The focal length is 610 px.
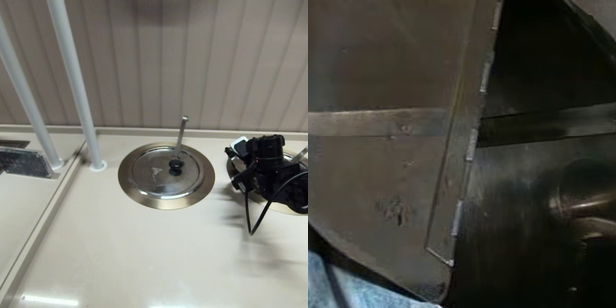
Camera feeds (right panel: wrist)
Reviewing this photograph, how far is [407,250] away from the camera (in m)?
0.163

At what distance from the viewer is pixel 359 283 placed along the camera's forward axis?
0.160m

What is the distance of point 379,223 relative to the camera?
157mm

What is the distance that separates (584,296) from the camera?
0.226 metres
